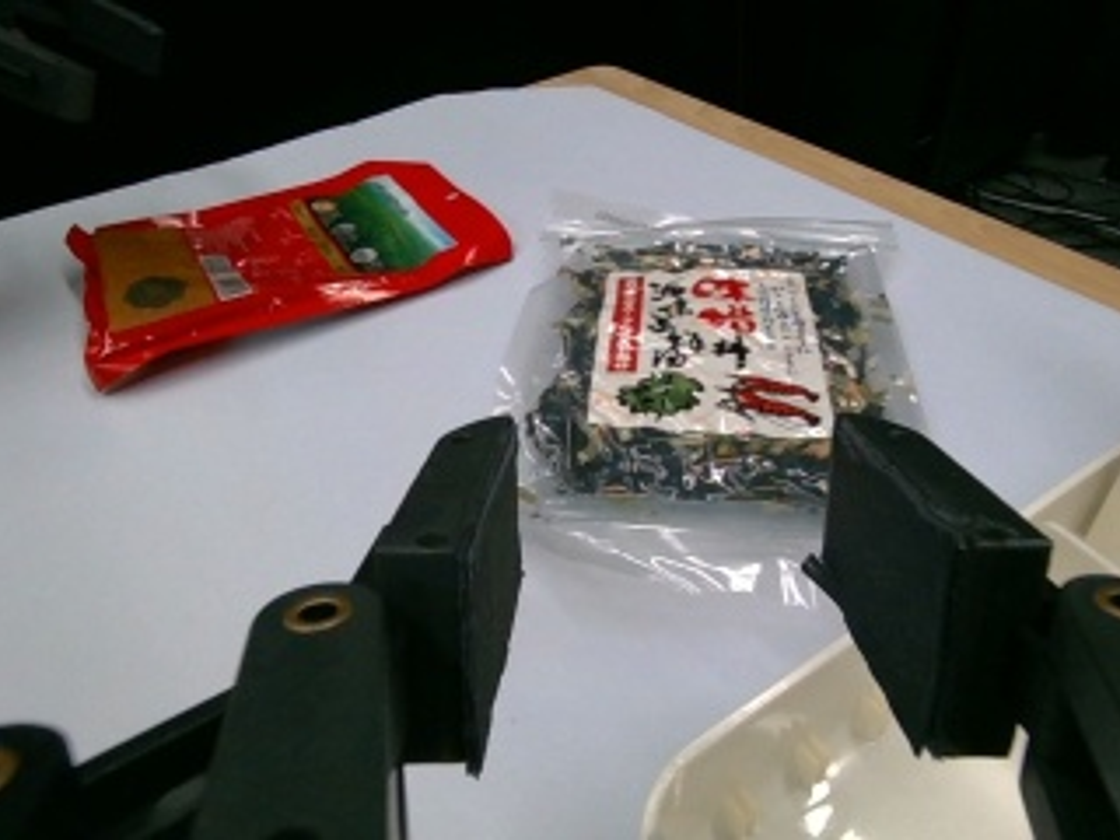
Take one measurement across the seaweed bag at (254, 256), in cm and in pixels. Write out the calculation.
Physical size ≈ 21.3 cm
Edge pixels: (84, 311), (461, 191)
Apparent size = √((461 − 84)² + (311 − 191)²) = 396 px
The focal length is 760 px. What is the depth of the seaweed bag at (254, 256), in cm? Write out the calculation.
Depth = focal length × physical size / apparent size = 760 × 21.3 / 396 = 40.9 cm
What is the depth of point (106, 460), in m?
0.32
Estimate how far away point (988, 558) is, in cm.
6.9
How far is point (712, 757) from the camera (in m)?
0.17
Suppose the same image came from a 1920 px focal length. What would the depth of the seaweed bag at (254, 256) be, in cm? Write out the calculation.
Depth = focal length × physical size / apparent size = 1920 × 21.3 / 396 = 103.3 cm
